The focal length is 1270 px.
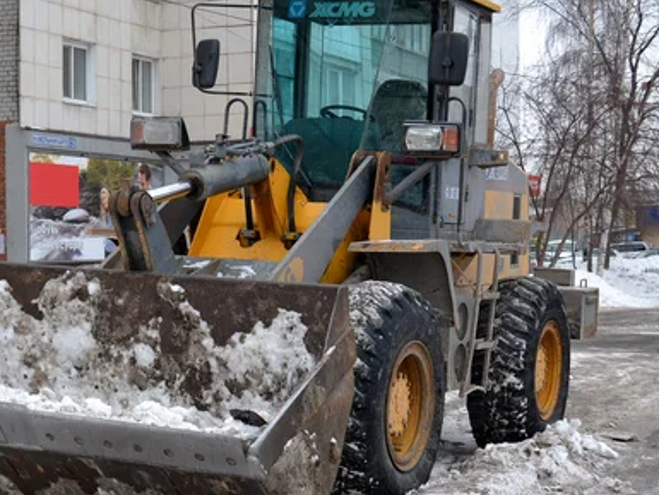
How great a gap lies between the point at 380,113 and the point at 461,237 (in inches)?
40.8

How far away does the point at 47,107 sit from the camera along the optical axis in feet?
78.0

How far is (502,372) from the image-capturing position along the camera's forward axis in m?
8.33

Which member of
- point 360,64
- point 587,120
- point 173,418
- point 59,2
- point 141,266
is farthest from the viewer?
point 587,120

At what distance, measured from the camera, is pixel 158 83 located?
90.2ft

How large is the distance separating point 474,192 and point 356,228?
4.83 ft

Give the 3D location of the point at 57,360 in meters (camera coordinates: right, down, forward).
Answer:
(-1.37, 0.57, 6.32)

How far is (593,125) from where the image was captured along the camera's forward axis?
108 feet

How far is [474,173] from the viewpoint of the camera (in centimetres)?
871

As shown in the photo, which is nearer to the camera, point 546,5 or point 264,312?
point 264,312

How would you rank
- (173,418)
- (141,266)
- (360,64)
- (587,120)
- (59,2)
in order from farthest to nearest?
(587,120) > (59,2) > (360,64) > (141,266) > (173,418)

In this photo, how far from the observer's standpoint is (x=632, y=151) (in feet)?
113

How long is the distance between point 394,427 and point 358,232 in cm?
136

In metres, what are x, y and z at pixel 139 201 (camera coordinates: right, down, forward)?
(-0.95, -0.23, 6.33)

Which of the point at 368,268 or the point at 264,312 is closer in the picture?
the point at 264,312

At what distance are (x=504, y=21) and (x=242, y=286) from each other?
38.9m

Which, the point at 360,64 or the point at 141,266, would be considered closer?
the point at 141,266

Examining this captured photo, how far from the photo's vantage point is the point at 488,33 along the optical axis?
901cm

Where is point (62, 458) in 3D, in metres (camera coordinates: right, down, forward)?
(-1.17, 0.92, 5.52)

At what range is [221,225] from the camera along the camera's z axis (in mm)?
7769

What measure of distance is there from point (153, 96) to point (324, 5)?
19464mm

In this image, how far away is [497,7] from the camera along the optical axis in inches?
356

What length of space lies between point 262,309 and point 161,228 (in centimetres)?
90
